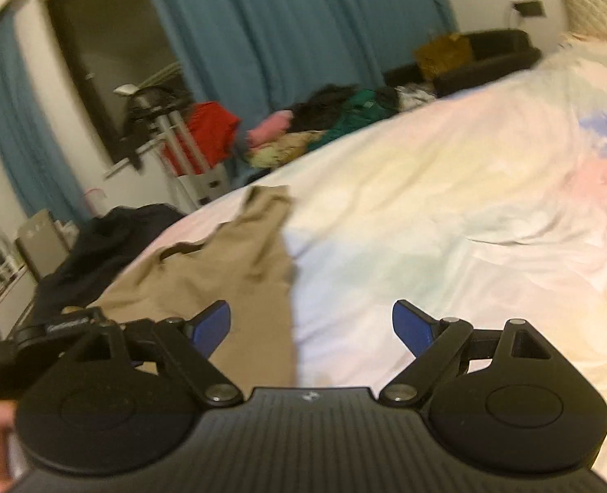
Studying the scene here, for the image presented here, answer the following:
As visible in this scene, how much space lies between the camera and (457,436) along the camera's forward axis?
4.5 centimetres

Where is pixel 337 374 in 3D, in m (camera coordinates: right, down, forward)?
(0.028, 0.110, 0.245)

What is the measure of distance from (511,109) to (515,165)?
0.200 meters

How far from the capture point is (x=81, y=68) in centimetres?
134.4

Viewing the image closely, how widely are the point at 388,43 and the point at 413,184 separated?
4.749 ft

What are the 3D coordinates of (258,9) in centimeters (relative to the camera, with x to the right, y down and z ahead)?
(-24.8, -123.0, 122.4)

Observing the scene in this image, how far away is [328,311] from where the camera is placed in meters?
0.312

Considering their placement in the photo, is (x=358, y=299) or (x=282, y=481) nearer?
(x=282, y=481)

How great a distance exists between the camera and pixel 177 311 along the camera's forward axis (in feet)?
1.298

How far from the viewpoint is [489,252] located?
27.0 cm

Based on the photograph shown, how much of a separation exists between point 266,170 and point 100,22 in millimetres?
1581

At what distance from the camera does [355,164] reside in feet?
1.744

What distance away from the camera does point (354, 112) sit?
120.9 cm

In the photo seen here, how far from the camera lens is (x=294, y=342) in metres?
0.294

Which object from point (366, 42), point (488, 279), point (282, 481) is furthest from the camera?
point (366, 42)

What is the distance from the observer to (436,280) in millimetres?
279

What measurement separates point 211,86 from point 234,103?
15.7 centimetres

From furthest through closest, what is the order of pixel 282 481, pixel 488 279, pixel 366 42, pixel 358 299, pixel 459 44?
pixel 366 42 > pixel 459 44 > pixel 358 299 > pixel 488 279 > pixel 282 481

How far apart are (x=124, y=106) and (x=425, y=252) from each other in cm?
199.0

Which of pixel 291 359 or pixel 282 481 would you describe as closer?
pixel 282 481

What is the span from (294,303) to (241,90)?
140.6 centimetres

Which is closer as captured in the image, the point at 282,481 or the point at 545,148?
the point at 282,481

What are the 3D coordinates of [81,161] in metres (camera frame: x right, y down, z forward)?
(-1.454, -0.530, 1.542)
